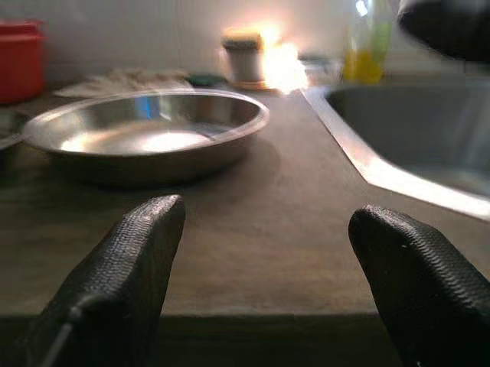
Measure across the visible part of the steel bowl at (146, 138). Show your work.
Actual size ≈ 14.3 cm
Endpoints: (35, 147), (258, 130)
Apparent size = √((258 - 35)² + (147 - 130)²) = 224 px
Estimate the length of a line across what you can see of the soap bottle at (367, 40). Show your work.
Actual size ≈ 7.6 cm
Endpoints: (347, 38), (389, 43)
Apparent size = √((389 - 347)² + (43 - 38)²) = 42 px
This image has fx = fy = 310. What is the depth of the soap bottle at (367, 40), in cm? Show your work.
Distance from the camera = focal length × actual size / apparent size = 310 × 7.6 / 42 = 56.1 cm
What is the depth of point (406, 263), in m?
0.071
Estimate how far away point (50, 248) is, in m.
0.154
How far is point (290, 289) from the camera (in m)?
0.125
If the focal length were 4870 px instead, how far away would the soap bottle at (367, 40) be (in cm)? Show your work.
Distance from the camera = focal length × actual size / apparent size = 4870 × 7.6 / 42 = 881.2 cm
